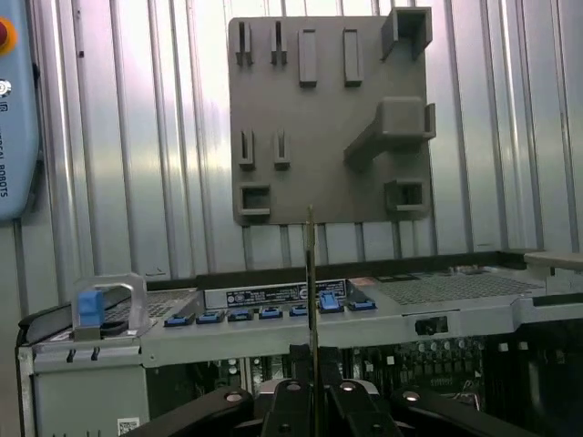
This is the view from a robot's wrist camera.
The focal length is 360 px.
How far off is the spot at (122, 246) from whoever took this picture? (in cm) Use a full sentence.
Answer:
The estimated depth of the spot at (122, 246) from the camera is 37.6 centimetres.
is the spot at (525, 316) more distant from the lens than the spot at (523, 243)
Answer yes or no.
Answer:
No.
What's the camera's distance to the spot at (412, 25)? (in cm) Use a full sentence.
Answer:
From the look of it, the spot at (412, 25) is 36.4 centimetres from the camera.
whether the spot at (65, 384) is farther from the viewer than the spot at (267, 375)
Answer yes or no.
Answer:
No.
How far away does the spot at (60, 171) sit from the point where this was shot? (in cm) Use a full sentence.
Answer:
The range from the camera to the spot at (60, 171) is 37.4 centimetres.
